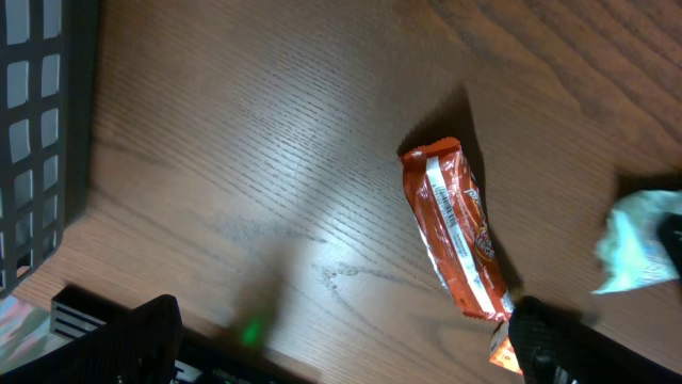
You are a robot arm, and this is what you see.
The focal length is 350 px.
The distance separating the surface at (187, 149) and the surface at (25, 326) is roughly 36.5 centimeters.
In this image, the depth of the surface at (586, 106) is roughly 22.5 centimeters.
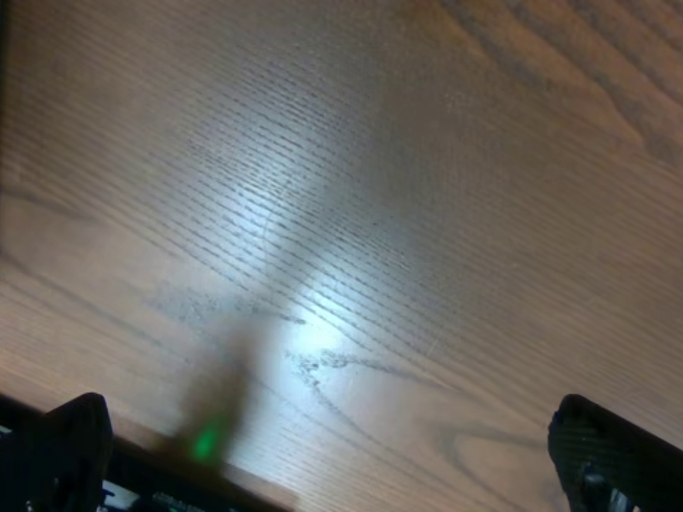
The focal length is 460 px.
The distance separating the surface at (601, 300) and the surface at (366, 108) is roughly 17.5 centimeters.
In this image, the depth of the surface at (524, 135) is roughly 23.5 centimeters.
